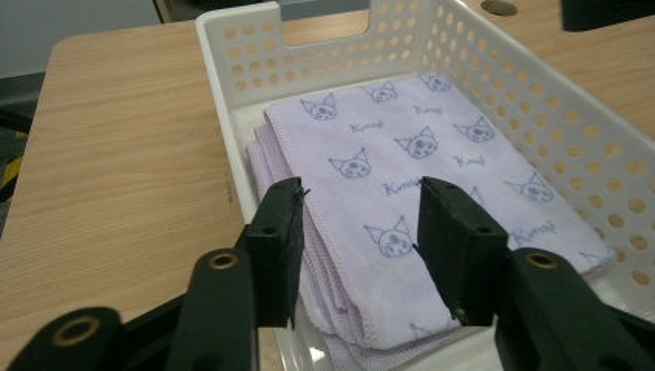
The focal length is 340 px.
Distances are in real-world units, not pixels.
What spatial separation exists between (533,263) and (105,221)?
0.259 m

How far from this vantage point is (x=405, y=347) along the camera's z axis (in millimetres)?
168

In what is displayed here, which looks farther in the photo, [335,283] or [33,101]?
[33,101]

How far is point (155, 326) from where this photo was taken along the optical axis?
0.064m

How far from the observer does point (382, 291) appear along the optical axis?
0.582 feet

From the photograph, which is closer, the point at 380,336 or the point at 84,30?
the point at 380,336

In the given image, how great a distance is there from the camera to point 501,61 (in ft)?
0.808

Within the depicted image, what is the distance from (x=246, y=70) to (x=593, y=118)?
0.251 m

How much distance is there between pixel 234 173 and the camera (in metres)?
0.156

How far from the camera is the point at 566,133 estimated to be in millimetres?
212

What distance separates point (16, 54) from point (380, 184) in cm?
143.8

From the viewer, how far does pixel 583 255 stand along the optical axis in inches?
7.77

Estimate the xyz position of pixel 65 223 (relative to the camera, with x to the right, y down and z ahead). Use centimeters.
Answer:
(-18.3, 2.6, 23.2)

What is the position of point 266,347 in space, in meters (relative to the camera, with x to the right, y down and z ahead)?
(-0.034, 0.090, 0.187)

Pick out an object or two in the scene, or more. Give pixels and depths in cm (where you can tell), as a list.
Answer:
- white perforated basket [232, 116]
- folded lilac cloth [413, 187]: 22.3 cm

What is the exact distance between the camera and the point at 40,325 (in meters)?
0.191

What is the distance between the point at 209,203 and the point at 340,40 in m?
0.181

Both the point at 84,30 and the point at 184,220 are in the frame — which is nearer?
the point at 184,220
